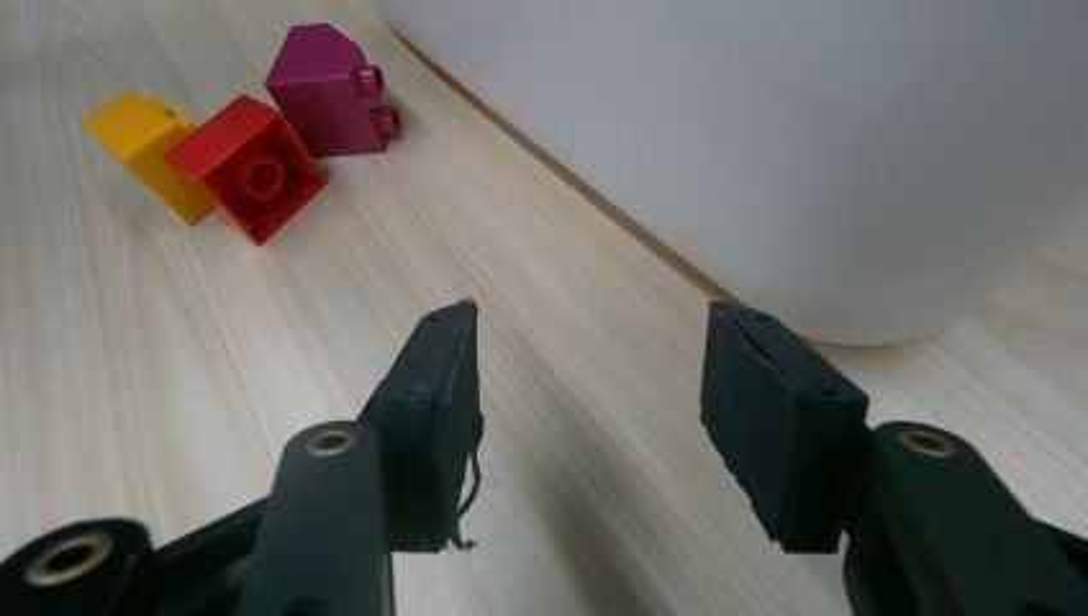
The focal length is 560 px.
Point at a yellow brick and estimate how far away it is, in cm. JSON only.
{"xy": [137, 127], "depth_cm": 17.1}
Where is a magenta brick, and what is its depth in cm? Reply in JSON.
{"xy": [327, 85], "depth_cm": 17.3}
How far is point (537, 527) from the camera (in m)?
0.125
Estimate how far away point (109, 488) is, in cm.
14.3
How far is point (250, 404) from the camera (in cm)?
15.1
